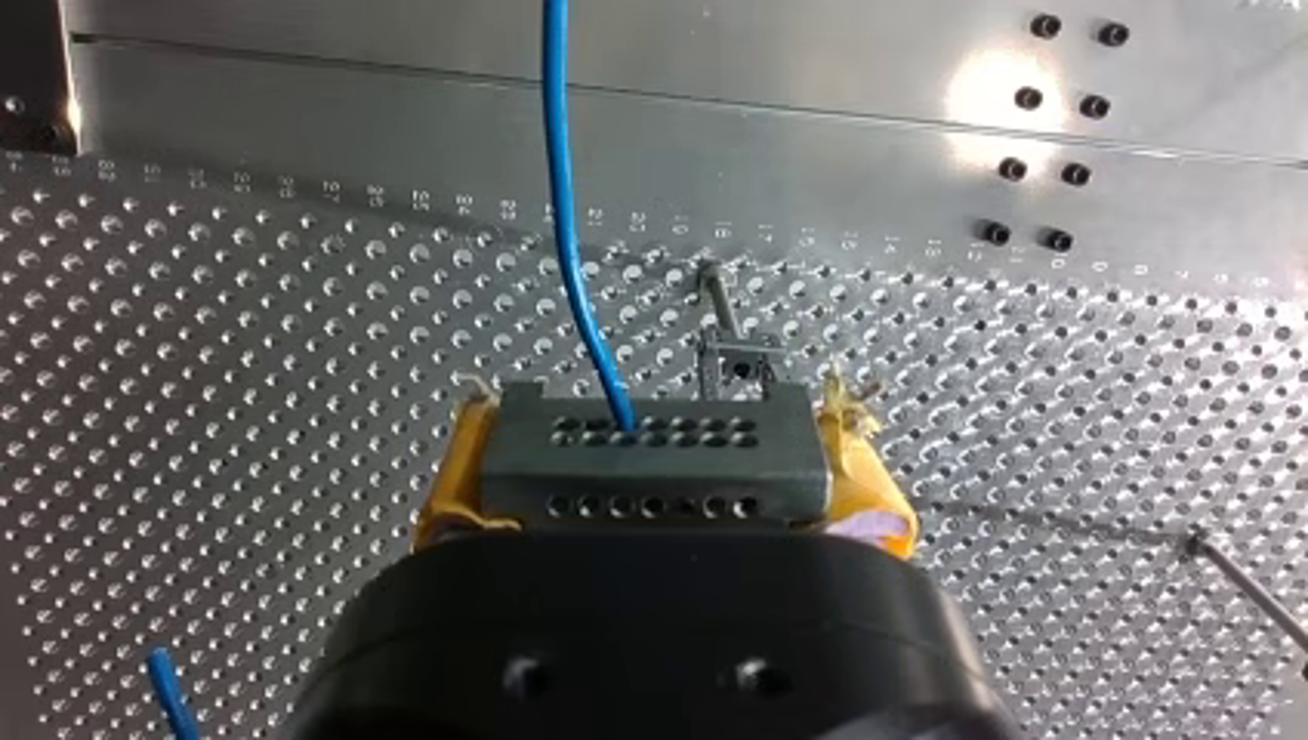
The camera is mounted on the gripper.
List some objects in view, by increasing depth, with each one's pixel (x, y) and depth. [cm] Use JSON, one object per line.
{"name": "metal rod", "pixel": [711, 279], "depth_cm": 43.2}
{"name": "metal rod", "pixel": [1201, 547], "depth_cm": 49.5}

